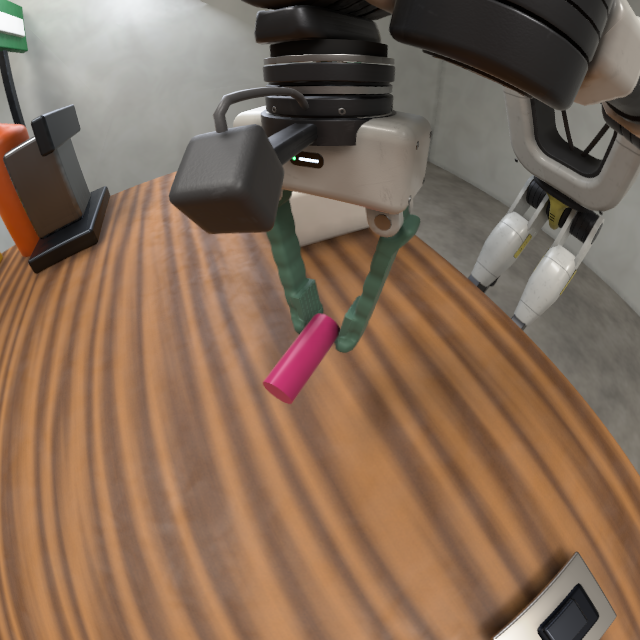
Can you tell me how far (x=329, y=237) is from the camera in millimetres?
573

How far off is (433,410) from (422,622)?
0.823 feet

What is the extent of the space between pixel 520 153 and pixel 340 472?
0.862m

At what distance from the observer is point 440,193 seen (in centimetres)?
264.0

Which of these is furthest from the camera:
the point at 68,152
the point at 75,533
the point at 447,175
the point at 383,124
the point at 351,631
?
the point at 447,175

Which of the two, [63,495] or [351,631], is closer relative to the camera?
[351,631]

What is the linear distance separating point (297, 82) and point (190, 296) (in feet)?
1.445

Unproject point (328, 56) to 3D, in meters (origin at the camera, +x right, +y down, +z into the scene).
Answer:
(0.003, -0.103, 0.088)

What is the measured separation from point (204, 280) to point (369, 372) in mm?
325

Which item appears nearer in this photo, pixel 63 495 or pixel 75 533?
pixel 75 533

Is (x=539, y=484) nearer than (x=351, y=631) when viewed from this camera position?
No

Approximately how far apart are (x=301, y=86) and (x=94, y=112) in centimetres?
257.3

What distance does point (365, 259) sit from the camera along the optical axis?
54.0 cm

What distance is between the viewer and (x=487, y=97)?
213.3cm

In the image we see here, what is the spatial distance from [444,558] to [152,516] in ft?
1.039

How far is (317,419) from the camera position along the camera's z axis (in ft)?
1.126

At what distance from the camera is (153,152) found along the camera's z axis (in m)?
1.931

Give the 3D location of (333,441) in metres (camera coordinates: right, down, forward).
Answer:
(0.015, 0.136, 0.325)

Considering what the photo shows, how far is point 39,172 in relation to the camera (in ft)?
1.540

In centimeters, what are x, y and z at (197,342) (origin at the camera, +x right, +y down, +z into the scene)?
(-17.8, 3.3, 41.9)

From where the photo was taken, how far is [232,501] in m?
0.277

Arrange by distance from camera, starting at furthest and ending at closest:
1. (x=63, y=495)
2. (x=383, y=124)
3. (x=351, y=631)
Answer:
1. (x=63, y=495)
2. (x=351, y=631)
3. (x=383, y=124)

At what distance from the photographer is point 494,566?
212 mm
